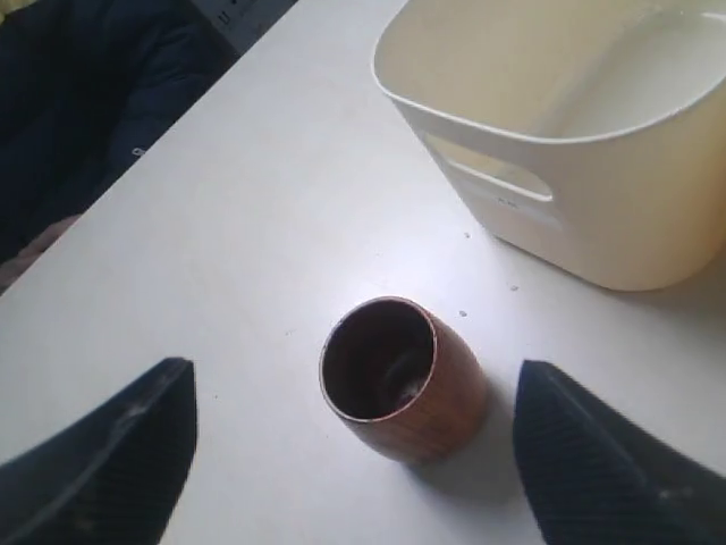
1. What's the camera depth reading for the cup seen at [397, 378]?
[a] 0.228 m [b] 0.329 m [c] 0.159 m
[b]
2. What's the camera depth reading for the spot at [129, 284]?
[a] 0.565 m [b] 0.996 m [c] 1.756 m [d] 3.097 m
[a]
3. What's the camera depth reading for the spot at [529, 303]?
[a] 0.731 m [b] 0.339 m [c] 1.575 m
[b]
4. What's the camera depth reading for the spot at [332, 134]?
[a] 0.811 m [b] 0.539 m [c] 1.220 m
[b]
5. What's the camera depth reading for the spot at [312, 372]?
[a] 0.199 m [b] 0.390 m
[b]
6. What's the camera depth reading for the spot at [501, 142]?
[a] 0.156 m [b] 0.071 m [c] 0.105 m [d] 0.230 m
[d]
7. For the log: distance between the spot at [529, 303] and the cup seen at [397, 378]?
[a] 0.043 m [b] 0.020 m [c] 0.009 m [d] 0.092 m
[d]
